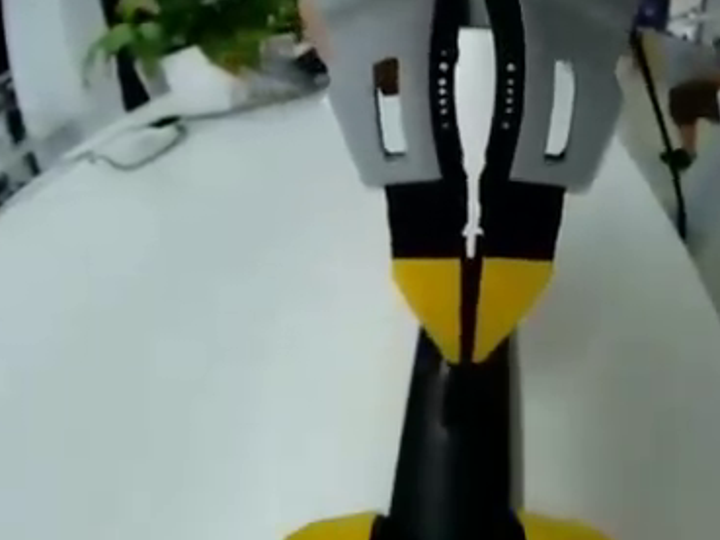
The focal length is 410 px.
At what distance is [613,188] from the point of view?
0.864 feet

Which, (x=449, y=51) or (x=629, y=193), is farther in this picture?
(x=629, y=193)

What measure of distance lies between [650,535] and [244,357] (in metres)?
0.184

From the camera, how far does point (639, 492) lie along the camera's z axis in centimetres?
10.2

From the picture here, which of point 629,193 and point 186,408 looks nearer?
point 186,408

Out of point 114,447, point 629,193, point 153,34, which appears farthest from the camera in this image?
point 153,34

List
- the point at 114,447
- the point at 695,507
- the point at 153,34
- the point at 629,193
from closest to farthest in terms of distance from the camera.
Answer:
1. the point at 695,507
2. the point at 114,447
3. the point at 629,193
4. the point at 153,34

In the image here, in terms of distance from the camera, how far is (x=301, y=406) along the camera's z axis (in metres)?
0.162

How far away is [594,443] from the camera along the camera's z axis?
0.122m

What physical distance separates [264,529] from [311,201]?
229 mm

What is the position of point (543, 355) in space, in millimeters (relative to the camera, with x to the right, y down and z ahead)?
(76, 36, 159)

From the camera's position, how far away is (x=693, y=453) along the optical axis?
4.13 inches

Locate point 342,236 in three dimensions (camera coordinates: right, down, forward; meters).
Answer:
(-0.011, -0.020, 0.257)

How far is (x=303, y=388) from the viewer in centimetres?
16.9

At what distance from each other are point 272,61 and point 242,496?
23.22 inches

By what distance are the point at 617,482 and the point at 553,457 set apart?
0.026 meters

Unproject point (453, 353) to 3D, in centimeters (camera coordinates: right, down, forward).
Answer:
(3.2, 2.9, 13.9)

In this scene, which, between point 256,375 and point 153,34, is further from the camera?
point 153,34

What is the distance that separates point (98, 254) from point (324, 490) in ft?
1.010

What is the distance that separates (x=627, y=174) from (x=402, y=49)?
27.8cm

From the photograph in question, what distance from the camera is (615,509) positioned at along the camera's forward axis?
0.100 meters

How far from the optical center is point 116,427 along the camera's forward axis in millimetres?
168

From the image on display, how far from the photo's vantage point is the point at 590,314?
0.562 feet
